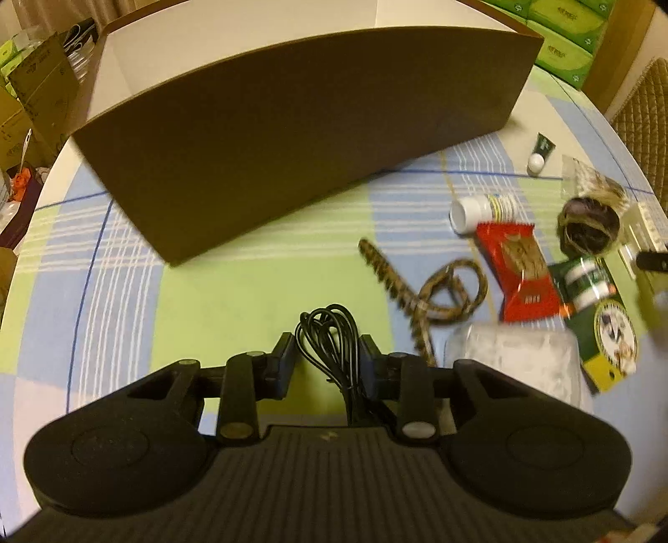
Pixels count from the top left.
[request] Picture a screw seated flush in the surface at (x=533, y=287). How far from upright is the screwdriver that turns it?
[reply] approx. 34°
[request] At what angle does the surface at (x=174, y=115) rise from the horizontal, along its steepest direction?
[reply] approx. 90°
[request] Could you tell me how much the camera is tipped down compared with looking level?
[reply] approx. 64°
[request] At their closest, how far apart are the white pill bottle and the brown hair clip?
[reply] approx. 32 mm
